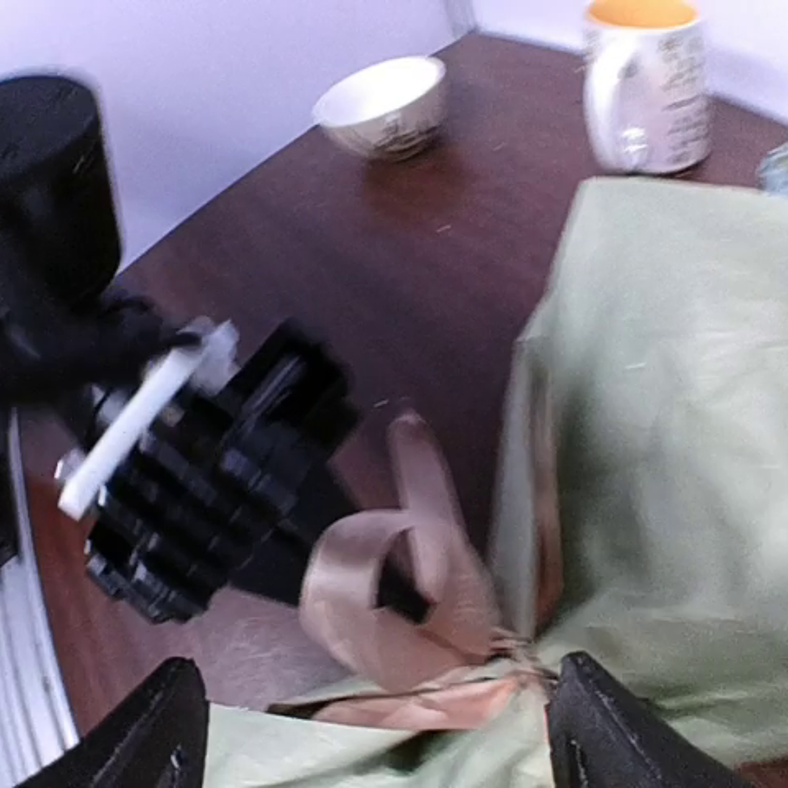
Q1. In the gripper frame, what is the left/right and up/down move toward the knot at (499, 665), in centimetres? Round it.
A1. right: 5 and down: 8

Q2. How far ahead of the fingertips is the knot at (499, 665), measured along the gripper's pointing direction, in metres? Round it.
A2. 0.07

